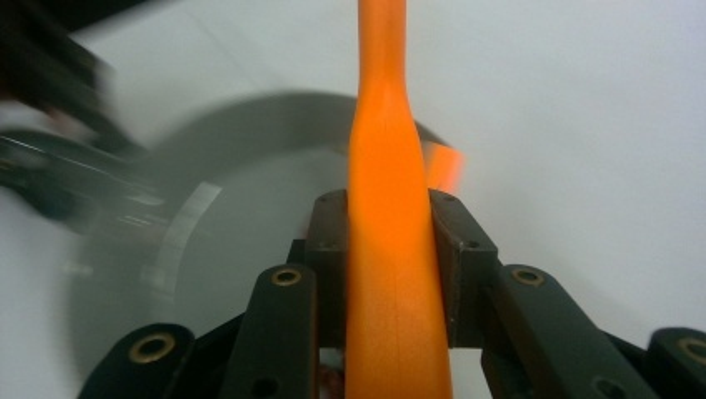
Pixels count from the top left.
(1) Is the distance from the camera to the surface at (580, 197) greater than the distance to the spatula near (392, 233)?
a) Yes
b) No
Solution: a)
